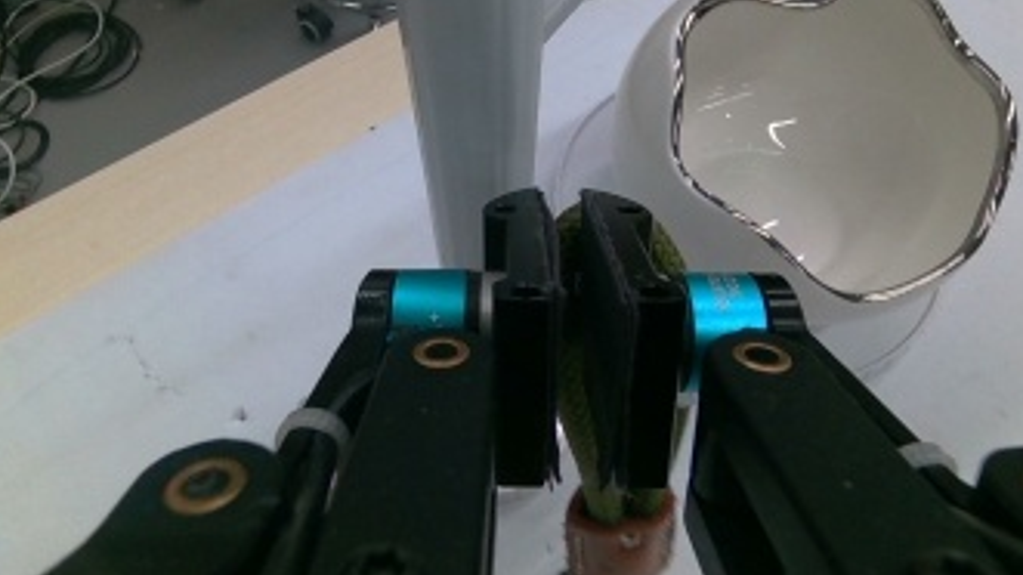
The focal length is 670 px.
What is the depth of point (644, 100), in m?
0.221
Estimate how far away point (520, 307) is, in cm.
7.8
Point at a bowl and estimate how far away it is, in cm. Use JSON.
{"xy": [814, 131], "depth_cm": 27.3}
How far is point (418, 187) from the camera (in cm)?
31.9
